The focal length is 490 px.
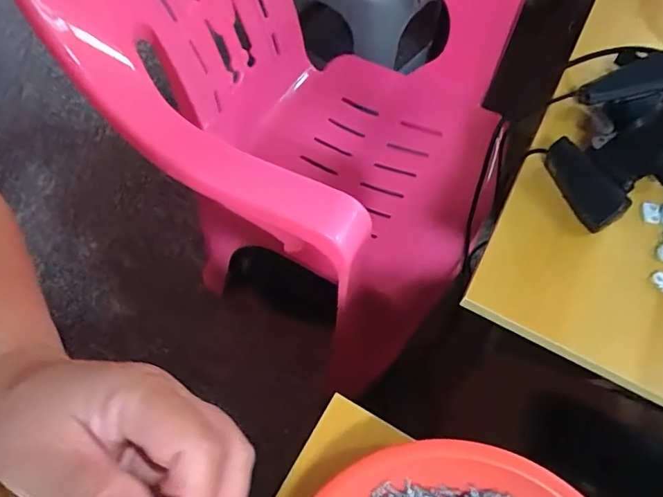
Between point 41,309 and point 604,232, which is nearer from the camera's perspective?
point 41,309

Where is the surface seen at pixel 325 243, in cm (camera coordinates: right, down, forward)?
(-0.5, -0.4, 40.8)

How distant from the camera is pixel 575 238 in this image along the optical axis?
14.41 inches

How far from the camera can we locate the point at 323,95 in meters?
0.798

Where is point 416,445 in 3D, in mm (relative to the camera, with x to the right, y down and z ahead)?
(45, 105, 263)

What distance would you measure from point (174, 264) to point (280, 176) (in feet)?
2.002

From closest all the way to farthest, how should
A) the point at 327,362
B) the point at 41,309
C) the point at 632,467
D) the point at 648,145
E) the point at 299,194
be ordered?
1. the point at 41,309
2. the point at 648,145
3. the point at 299,194
4. the point at 632,467
5. the point at 327,362

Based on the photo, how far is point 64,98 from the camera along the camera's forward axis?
44.89 inches

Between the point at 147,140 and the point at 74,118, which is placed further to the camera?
the point at 74,118

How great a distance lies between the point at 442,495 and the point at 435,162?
529 millimetres

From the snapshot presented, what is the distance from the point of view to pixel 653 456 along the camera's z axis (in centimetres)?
56.0

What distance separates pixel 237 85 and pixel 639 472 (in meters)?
0.700

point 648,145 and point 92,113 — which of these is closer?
point 648,145

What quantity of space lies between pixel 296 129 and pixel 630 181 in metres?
0.510

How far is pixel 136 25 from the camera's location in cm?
53.3

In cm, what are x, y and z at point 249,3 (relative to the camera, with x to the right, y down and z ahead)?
(-11.3, -33.8, 67.9)

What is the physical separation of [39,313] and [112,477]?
0.447ft

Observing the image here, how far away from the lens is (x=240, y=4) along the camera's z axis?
67.0 cm

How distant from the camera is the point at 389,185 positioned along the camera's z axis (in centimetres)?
70.1

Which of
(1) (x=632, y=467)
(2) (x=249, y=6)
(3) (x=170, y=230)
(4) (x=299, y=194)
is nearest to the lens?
(4) (x=299, y=194)

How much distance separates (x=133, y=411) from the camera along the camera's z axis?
7.18 inches

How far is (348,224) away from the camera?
40.2 cm

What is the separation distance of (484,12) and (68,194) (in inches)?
35.27
